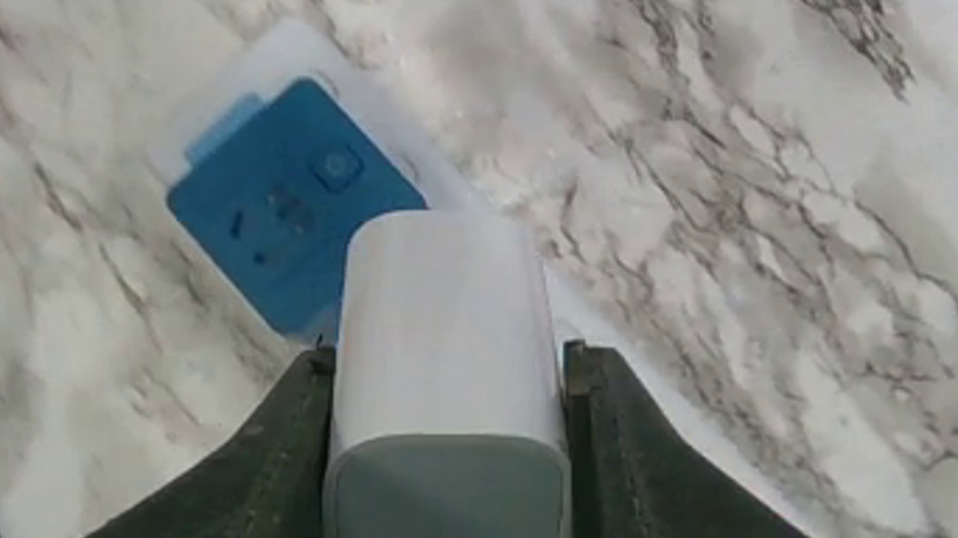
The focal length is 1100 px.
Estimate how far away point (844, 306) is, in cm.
41.4
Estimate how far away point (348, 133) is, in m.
0.33
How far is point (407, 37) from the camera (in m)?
0.43
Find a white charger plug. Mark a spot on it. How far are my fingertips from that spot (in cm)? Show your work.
Where the fingertips would meet: at (477, 373), depth: about 14.9 cm
White charger plug: at (446, 474), depth: about 11.8 cm
Ahead = object depth - fingertip depth = 11.8 - 14.9 = -3.1 cm
Right of the fingertips: about -0.2 cm
Down from the fingertips: about 0.7 cm
Distance = sqrt(ahead^2 + right^2 + down^2) = sqrt((-3.1)^2 + (-0.2)^2 + 0.7^2) = 3.2 cm
